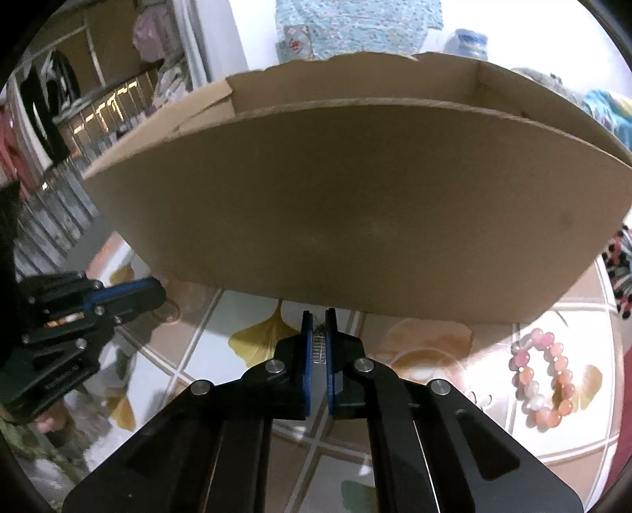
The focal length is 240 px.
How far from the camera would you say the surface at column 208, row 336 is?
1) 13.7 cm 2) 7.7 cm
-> 1)
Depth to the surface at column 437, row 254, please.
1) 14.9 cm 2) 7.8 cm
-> 2)
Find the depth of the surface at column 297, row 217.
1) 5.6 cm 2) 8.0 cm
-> 2)
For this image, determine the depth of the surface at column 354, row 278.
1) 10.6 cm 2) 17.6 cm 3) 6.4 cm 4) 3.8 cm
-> 1)
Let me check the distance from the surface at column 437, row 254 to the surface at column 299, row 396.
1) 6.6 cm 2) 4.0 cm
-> 1)
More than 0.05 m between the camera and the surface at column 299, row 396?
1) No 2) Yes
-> 2)
